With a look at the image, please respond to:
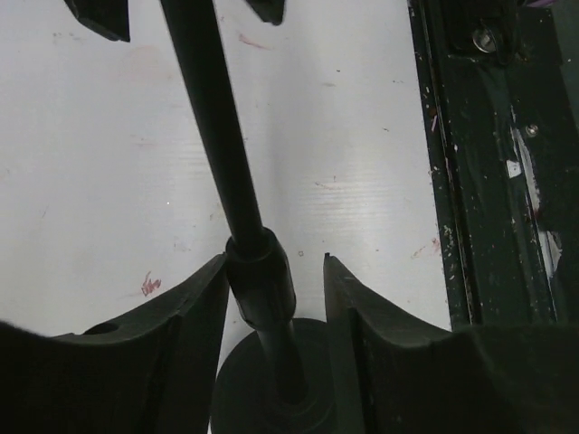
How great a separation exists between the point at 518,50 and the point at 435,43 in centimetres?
8.3

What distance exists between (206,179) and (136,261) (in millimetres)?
85

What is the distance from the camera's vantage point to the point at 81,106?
0.297m

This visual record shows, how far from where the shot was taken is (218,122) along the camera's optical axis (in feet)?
0.304

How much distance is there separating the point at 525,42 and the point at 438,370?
0.419 metres

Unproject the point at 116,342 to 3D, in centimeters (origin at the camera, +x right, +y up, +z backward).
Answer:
(-3.1, -2.1, -6.2)

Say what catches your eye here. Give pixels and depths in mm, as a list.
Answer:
- slanted pole [213,118]: 92 mm

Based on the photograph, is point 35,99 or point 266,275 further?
point 35,99

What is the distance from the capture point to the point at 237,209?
0.113 meters

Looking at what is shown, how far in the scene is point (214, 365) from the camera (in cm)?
12.2

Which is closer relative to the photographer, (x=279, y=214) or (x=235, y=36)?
(x=279, y=214)

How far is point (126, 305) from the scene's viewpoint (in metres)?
0.263

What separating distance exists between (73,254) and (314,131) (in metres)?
0.217

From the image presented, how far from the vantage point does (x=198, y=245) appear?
27.8 centimetres

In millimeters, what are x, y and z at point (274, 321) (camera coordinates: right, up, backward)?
(-7, -43, -150)

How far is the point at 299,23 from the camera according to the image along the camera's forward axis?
0.333m

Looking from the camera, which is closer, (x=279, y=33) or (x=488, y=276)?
(x=488, y=276)

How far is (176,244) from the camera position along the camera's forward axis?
0.277 meters
